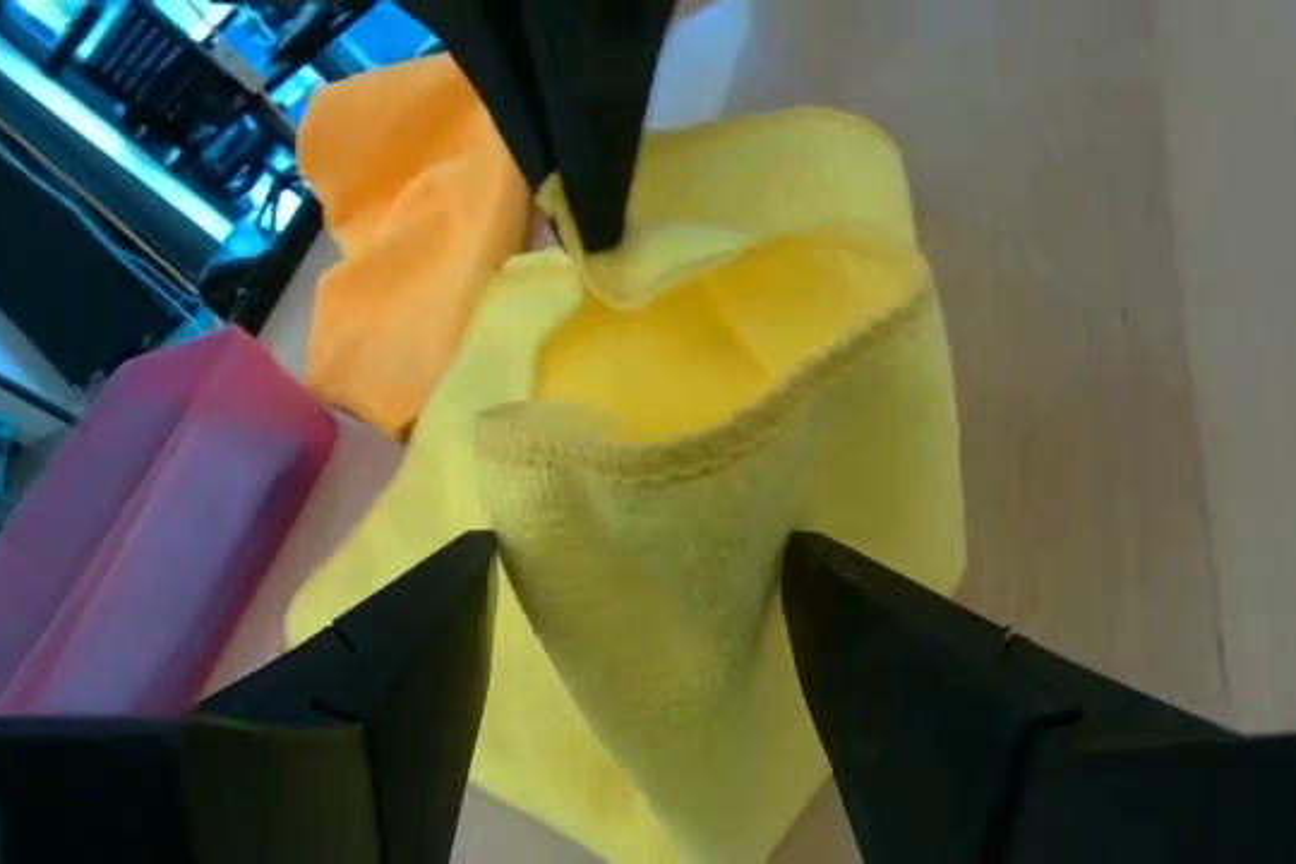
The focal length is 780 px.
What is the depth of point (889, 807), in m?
0.077
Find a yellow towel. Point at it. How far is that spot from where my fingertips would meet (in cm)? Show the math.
Where the fingertips would meet: pixel (643, 575), depth ≈ 11.0 cm
Yellow towel: pixel (668, 459), depth ≈ 8.9 cm
Forward = object depth - fingertip depth = 8.9 - 11.0 = -2.1 cm
Right of the fingertips ≈ 0.1 cm
Down from the fingertips ≈ -1.7 cm
Total distance = sqrt(forward^2 + right^2 + down^2) = sqrt((-2.1)^2 + 0.1^2 + (-1.7)^2) = 2.7 cm
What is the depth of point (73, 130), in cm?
356.8
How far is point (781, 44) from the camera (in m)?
0.315
